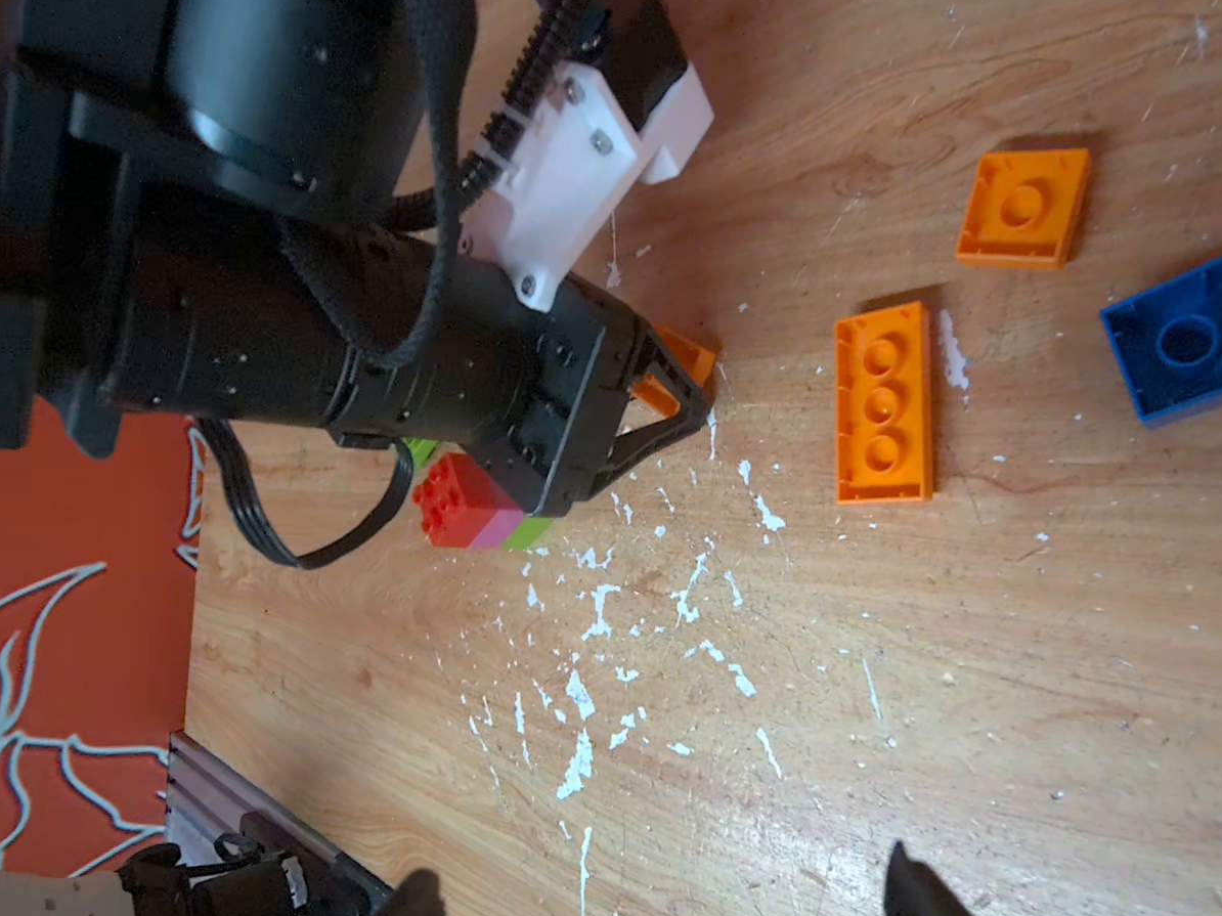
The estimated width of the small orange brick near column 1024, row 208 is 1.4in.
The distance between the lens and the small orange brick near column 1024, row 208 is 8.7in.
